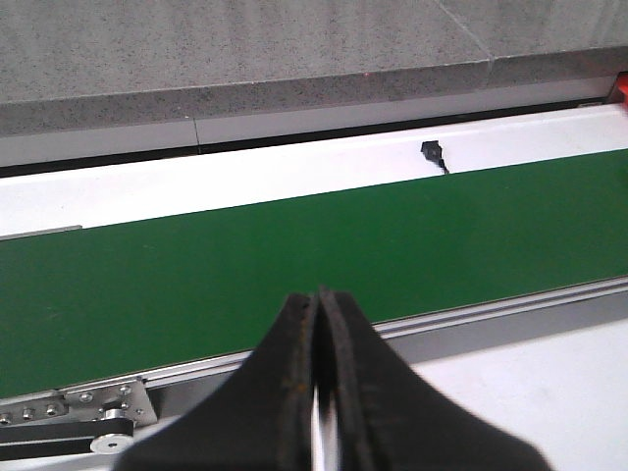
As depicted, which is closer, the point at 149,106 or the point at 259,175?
the point at 149,106

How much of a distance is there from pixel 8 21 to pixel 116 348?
0.56 meters

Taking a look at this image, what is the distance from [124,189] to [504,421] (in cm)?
45.7

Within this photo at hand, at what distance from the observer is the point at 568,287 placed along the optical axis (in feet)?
1.25

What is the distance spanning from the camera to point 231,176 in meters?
0.59

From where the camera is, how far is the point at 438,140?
2.069 ft

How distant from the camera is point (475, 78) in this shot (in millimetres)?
614

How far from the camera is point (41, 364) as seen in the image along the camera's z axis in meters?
0.33

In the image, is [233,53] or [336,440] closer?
[336,440]

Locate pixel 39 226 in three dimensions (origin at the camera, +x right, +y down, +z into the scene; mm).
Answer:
(-296, 13, 522)

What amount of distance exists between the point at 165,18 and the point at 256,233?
1.376 feet

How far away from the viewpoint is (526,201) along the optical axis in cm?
45.0

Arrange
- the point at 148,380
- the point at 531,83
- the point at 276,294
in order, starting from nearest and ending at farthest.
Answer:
1. the point at 148,380
2. the point at 276,294
3. the point at 531,83

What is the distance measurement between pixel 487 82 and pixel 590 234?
0.28 metres

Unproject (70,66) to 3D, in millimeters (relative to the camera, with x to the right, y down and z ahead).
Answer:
(-290, -175, 575)

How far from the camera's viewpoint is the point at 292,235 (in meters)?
0.42

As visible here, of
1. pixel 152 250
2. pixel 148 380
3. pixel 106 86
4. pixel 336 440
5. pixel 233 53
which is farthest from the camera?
pixel 233 53

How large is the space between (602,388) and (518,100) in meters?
0.41

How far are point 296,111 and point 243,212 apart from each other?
0.21 meters

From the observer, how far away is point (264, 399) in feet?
0.23

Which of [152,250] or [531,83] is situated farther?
[531,83]

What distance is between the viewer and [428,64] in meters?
0.59

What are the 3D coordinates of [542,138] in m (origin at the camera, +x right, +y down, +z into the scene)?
(0.303, -0.100, 0.646)
